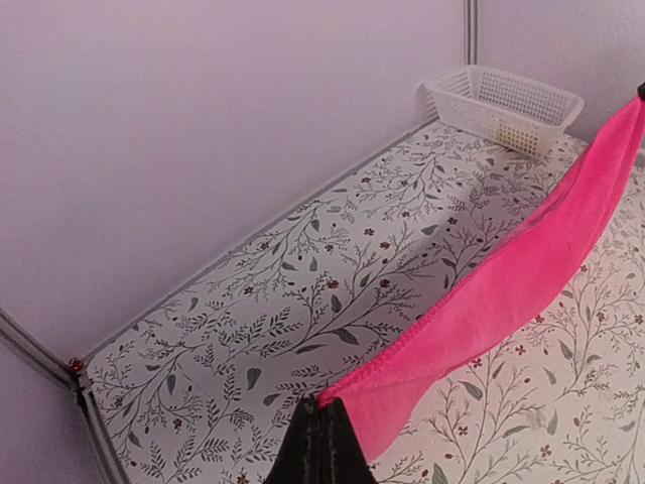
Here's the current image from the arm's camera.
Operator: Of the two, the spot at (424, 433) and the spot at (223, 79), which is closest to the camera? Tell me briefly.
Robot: Looks like the spot at (424, 433).
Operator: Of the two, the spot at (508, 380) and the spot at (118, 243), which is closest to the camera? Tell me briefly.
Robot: Looks like the spot at (508, 380).
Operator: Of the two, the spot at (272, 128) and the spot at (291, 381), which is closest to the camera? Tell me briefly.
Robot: Looks like the spot at (291, 381).
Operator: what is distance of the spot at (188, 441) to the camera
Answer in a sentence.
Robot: Its depth is about 13.6 inches.
